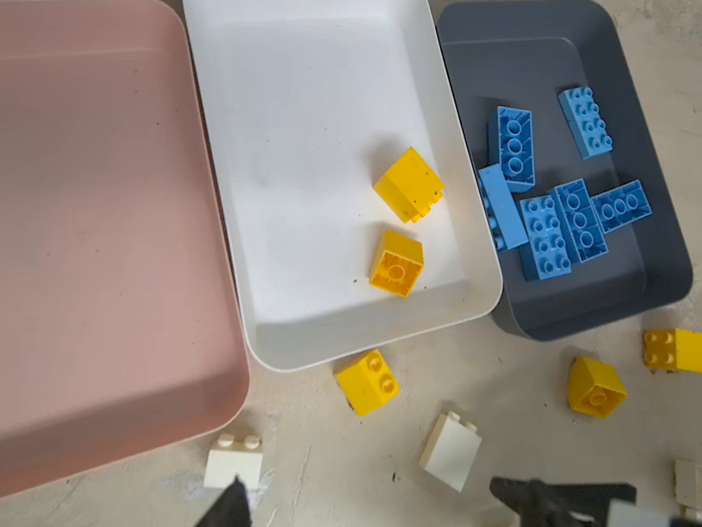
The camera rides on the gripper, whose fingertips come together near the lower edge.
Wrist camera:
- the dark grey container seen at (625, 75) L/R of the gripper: right
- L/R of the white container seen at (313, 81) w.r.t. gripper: left
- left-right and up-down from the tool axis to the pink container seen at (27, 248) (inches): left 8.9, down 1.3
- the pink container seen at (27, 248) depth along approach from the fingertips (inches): 7.5
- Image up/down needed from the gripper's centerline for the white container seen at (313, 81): up
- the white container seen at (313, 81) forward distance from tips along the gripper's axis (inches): 12.3
